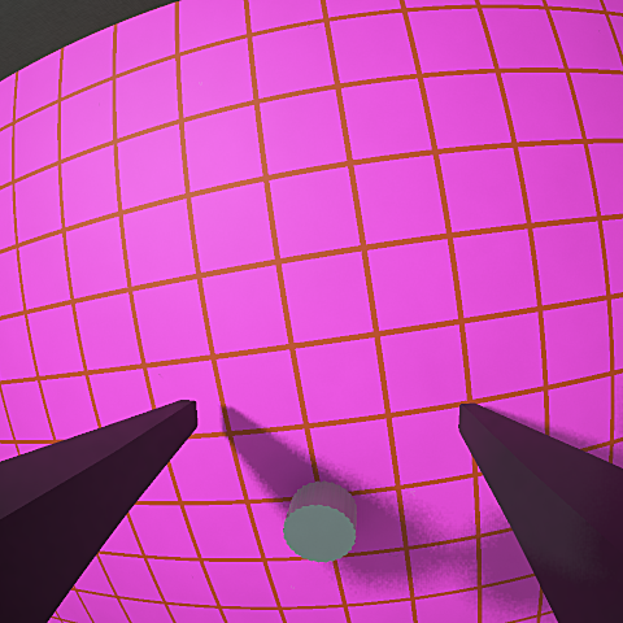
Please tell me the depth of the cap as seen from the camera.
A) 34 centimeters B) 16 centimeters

B

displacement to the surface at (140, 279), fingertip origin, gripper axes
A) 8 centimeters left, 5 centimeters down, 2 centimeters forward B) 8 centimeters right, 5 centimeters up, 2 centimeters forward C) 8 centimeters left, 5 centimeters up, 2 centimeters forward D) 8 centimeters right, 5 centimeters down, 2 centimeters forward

C

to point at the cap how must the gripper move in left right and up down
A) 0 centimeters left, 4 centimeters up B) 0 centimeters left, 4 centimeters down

B

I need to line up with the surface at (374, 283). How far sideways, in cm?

2 centimeters right

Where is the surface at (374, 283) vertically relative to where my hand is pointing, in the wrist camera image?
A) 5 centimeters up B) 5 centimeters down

A

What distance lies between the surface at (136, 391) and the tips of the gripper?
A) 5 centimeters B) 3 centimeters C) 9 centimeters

C

